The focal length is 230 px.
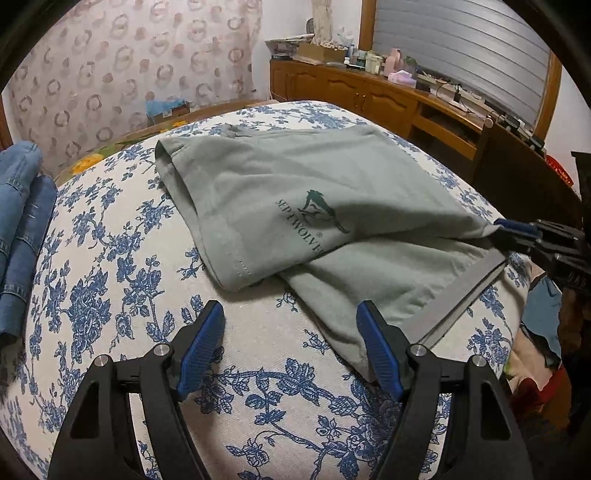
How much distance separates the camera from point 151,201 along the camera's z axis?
0.176 meters

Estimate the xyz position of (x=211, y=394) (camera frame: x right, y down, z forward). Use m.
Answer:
(-0.038, 0.071, 0.091)

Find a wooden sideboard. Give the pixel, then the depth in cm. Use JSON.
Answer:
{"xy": [369, 96], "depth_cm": 107.9}

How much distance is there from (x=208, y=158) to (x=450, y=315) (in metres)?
0.210

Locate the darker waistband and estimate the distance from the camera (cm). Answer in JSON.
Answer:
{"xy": [462, 295], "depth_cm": 11.9}

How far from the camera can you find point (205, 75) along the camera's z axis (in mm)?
1357

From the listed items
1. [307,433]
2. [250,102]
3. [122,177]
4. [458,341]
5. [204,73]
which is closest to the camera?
[307,433]

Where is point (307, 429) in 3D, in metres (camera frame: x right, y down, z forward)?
(0.008, 0.084, 0.082)

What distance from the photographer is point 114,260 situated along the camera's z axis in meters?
0.135

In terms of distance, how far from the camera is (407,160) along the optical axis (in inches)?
9.42

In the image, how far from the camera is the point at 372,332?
0.089m

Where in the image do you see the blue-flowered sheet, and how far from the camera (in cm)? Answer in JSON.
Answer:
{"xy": [111, 295], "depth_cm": 11.7}

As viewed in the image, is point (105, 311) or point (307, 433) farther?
point (105, 311)

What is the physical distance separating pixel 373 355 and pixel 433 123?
1.241 meters

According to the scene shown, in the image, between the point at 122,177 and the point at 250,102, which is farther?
the point at 250,102

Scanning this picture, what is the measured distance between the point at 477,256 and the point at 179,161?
0.263 meters

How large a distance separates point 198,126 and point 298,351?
317mm

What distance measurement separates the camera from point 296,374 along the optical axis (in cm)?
10.0

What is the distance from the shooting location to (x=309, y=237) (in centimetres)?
13.2

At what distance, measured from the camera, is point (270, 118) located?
0.984 ft
